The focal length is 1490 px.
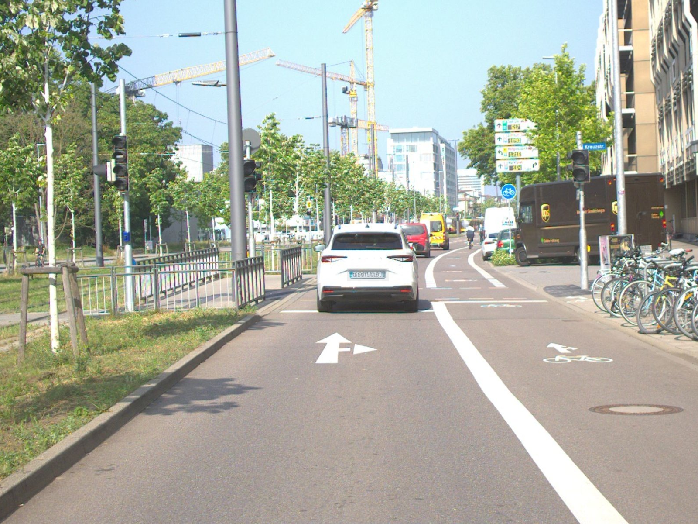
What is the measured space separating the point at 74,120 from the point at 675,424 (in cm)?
868

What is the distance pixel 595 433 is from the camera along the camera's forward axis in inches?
435

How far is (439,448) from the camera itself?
1041cm

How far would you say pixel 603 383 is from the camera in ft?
47.6

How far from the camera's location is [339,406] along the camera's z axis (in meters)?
12.7

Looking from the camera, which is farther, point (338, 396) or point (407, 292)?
point (407, 292)

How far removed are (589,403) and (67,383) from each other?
16.1ft

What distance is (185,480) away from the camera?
908cm

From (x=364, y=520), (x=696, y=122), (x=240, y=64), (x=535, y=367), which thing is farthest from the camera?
(x=696, y=122)

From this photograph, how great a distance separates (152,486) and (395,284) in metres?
16.9

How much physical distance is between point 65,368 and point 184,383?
1971mm

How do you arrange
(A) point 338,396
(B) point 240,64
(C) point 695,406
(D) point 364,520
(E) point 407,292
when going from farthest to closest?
(B) point 240,64
(E) point 407,292
(A) point 338,396
(C) point 695,406
(D) point 364,520

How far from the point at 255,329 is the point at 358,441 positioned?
1152 centimetres

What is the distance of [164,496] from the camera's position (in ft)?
28.0

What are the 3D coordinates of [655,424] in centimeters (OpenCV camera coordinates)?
(236, 125, 1152)

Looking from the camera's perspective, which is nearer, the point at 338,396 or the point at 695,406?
the point at 695,406

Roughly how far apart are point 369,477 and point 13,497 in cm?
231

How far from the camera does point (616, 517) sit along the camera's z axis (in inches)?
314

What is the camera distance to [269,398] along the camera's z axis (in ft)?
44.0

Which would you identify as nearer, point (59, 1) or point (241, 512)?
point (241, 512)

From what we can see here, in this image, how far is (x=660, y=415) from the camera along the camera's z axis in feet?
39.7

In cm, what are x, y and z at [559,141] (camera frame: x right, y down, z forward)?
(832, -473, 5904)

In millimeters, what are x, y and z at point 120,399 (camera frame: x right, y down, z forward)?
(-1879, 1122, 12313)
